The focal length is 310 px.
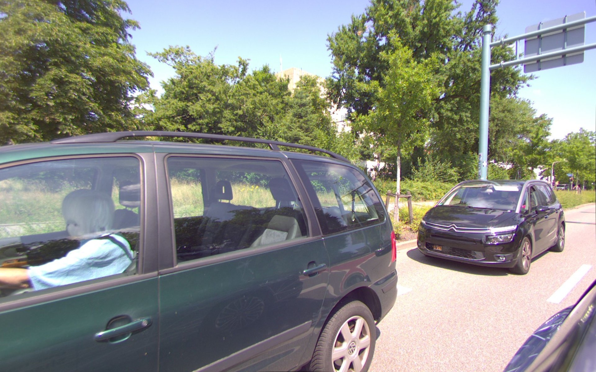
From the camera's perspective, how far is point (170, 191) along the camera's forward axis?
1.60 metres

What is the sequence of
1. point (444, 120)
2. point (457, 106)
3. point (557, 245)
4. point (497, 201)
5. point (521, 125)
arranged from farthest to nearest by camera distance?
point (521, 125) > point (444, 120) > point (457, 106) > point (497, 201) > point (557, 245)

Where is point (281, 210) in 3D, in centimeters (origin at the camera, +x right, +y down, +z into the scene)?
(-14, 31, 352)

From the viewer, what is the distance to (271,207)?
3.66 m

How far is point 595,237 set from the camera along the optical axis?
8.79 meters

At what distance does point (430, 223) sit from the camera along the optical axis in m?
5.89

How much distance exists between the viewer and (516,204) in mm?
5855

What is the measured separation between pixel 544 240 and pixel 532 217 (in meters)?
0.60

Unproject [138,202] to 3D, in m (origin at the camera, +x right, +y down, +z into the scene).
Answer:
(-1.14, 0.14, 2.26)

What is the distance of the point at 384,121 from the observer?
8.60 m

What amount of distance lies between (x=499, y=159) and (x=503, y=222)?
41.8m

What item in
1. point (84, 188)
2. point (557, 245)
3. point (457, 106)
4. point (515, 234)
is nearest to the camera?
point (84, 188)

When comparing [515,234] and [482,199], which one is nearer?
[515,234]

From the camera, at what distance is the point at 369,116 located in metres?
8.56

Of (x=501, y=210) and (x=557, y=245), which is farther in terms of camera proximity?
(x=557, y=245)

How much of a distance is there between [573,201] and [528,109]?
71.7 ft

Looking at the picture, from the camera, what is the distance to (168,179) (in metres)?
1.64

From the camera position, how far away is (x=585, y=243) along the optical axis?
7876 mm

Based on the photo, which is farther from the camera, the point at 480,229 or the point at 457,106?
the point at 457,106

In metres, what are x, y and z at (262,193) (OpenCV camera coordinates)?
(-0.20, 0.07, 1.94)

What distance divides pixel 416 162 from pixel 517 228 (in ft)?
73.3

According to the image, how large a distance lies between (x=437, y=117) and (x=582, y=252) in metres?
21.2

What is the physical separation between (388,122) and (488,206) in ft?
12.1
